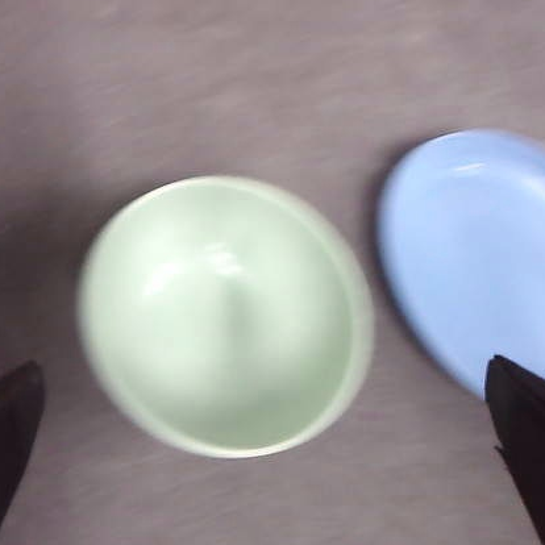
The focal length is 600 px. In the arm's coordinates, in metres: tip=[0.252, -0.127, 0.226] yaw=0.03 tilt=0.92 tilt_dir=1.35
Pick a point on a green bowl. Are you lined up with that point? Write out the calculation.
Green bowl: pixel (225, 313)
Where the gripper would land if lowered vertically: (147, 493)
Offset right in the image ~ 0.034 m
Offset up in the image ~ 0.093 m
Image right, in the arm's axes = (cos(yaw), sin(yaw)) = (cos(0.03), sin(0.03)) = (1.000, 0.030)
Image up, in the arm's axes = (-sin(yaw), cos(yaw)) = (-0.030, 1.000)
Move = offset right * image right + offset up * image up = 0.034 * (1.000, 0.030) + 0.093 * (-0.030, 1.000) = (0.031, 0.094) m
Goal = tip + move = (0.252, -0.127) + (0.031, 0.094) = (0.283, -0.033) m
Distance to move = sqrt(0.031**2 + 0.094**2) = 0.099 m
Lined up (within 0.02 m)? 0.099 >= 0.02, so no
